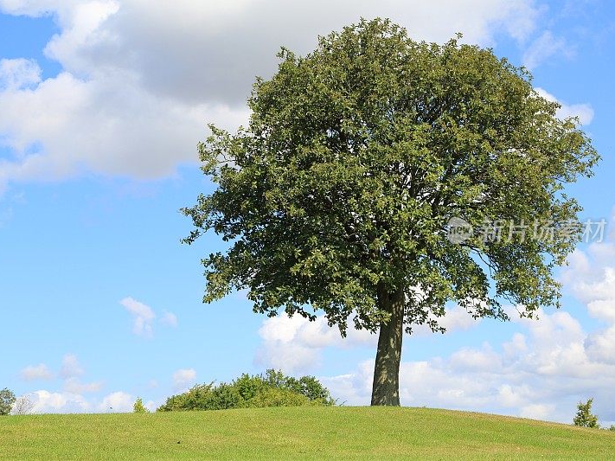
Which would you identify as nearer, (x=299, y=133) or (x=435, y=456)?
(x=435, y=456)

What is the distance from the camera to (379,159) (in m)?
37.6

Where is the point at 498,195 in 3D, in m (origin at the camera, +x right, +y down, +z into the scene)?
(9.87, -1.83, 39.57)

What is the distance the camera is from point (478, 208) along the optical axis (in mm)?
38637

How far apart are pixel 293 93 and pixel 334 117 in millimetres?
2533

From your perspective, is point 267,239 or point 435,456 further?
point 267,239

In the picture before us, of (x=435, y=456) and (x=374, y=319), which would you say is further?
(x=374, y=319)

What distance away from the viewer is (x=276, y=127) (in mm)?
40164

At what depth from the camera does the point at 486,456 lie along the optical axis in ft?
92.9

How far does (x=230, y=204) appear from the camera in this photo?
41616mm

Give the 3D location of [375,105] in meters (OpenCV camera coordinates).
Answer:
(3.46, -6.31, 38.67)

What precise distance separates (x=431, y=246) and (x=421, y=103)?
25.7 feet

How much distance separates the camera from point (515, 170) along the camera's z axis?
126 ft

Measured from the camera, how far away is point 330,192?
3878cm

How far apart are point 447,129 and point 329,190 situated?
6.68 m

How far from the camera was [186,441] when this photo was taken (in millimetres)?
30633

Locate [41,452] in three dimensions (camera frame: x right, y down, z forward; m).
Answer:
(-9.65, 8.08, 27.53)

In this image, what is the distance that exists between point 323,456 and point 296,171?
48.8 feet

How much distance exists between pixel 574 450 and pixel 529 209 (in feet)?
41.8

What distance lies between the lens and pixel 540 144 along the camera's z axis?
134 ft

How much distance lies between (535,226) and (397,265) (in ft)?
25.6
